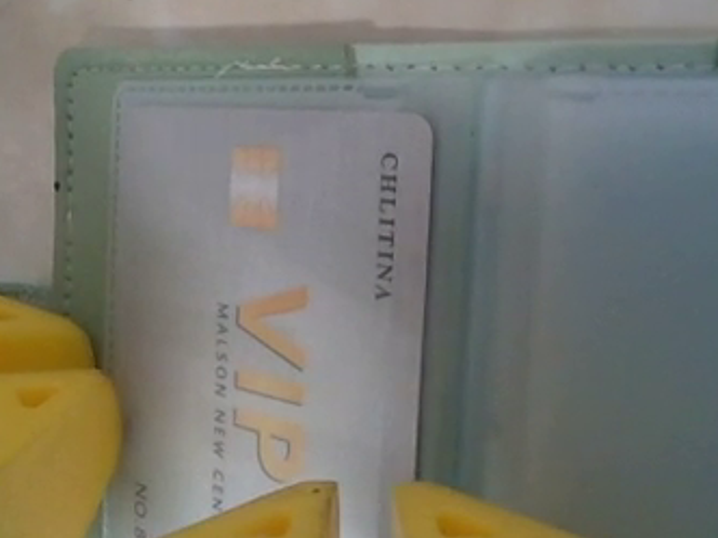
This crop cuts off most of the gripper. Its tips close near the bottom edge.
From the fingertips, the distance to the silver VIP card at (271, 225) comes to 39 mm.
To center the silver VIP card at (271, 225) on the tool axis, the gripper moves 12 mm left and 21 mm up.
